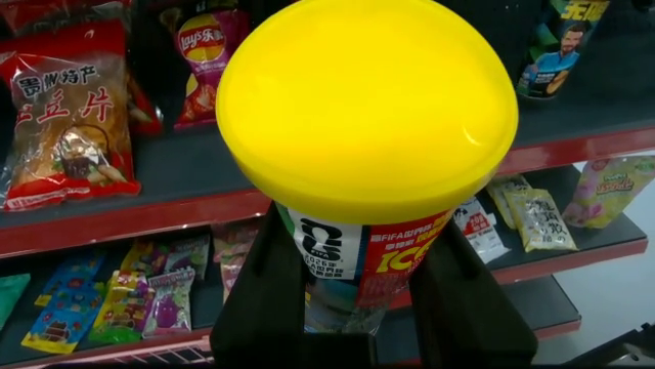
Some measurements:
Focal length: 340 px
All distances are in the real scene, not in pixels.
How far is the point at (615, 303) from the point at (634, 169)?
That's roughly 30.7 inches.
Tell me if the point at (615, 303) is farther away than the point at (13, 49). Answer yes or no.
yes
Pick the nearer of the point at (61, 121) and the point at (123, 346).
The point at (61, 121) is nearer.
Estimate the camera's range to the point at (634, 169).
Close to 31.3 inches.
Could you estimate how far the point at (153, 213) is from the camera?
It's about 17.0 inches away.
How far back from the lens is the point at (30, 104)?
18.0 inches from the camera.
